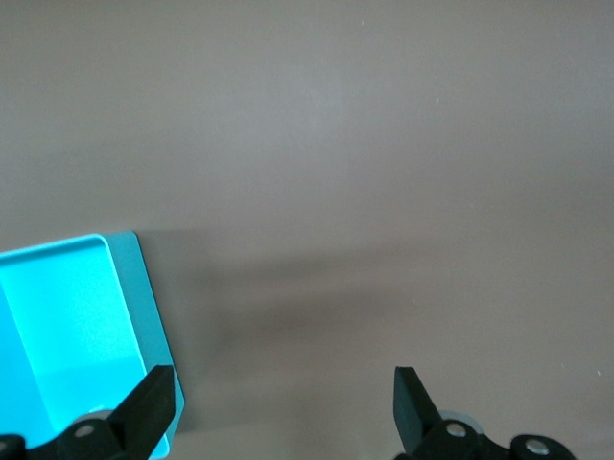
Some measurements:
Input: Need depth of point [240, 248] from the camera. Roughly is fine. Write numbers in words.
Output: Fifty-seven centimetres
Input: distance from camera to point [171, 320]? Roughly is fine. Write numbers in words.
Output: Fifty-eight centimetres
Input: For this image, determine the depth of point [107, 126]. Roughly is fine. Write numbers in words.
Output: Fifty-three centimetres
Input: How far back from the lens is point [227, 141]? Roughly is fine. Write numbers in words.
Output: Fifty-four centimetres
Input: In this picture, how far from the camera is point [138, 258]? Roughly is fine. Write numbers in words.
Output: Fifty-five centimetres
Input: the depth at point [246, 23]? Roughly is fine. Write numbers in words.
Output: Fifty-one centimetres
